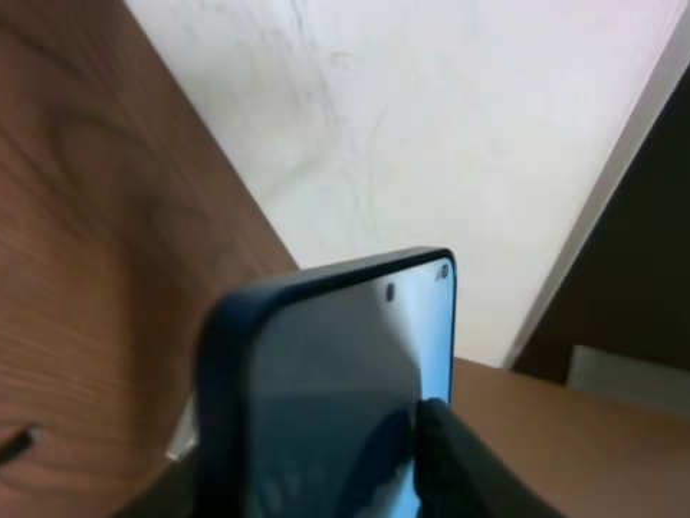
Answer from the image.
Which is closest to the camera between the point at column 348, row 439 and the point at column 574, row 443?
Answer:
point at column 348, row 439
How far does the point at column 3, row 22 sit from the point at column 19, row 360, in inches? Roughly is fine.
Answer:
9
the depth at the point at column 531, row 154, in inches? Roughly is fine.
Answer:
14
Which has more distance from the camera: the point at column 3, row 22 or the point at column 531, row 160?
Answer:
point at column 531, row 160
